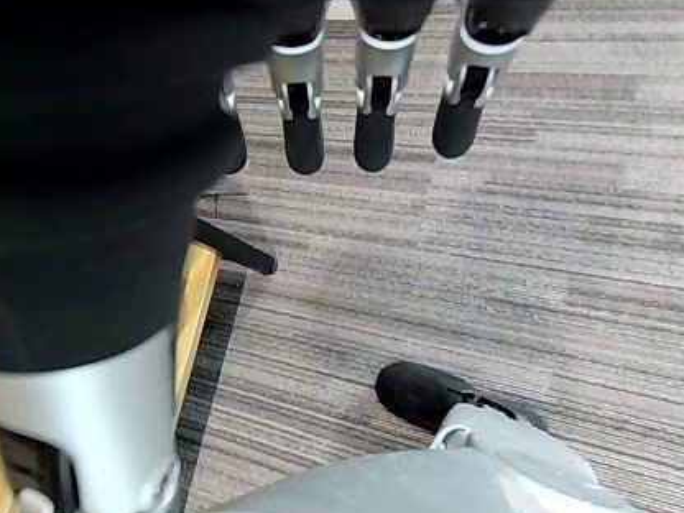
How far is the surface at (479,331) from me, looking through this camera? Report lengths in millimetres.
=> 601
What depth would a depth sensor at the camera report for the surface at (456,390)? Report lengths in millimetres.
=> 558
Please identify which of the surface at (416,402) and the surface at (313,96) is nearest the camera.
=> surface at (313,96)
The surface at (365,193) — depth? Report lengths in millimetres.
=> 675
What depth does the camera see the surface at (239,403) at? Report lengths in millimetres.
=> 647
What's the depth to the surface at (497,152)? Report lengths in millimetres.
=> 647
